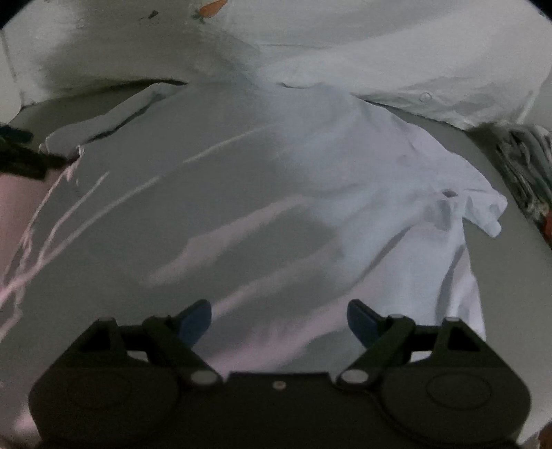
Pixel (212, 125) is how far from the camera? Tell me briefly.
I'd say 13.0 inches.
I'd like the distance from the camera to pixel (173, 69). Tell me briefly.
Somewhere near 17.0 inches.
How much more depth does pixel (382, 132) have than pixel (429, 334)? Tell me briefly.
Depth difference is 12.7 inches.
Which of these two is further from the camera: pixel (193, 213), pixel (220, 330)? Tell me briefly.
Pixel (193, 213), I'd say.
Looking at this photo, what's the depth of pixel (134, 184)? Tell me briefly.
9.6 inches, roughly.
